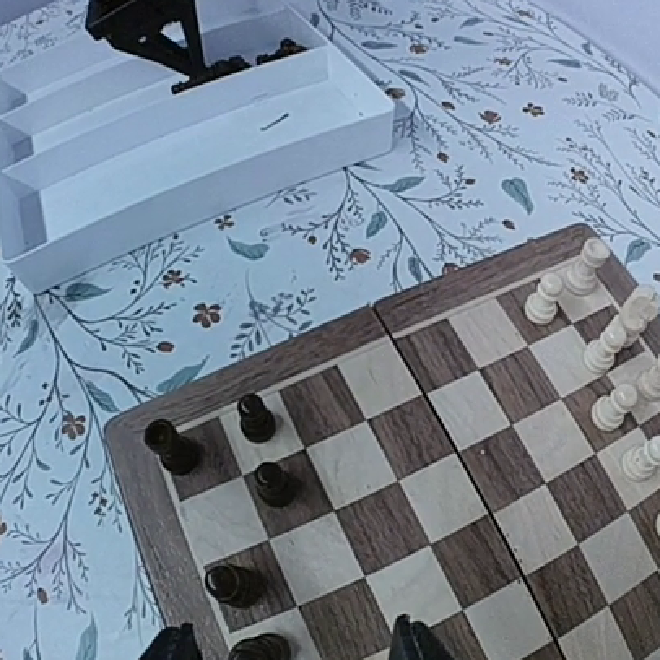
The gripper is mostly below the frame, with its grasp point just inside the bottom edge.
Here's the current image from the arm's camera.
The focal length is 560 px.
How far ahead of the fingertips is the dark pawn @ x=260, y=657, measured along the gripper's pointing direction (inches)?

About 1.6 inches

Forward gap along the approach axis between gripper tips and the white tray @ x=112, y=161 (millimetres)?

About 343 millimetres

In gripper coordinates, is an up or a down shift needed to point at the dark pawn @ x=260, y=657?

Down

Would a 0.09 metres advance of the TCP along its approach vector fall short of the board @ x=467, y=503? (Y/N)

Y

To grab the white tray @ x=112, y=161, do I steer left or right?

Left

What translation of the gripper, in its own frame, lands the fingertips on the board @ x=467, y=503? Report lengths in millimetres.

Right by 76 millimetres / down by 58 millimetres / forward by 111 millimetres

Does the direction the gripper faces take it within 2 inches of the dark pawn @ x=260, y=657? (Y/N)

N

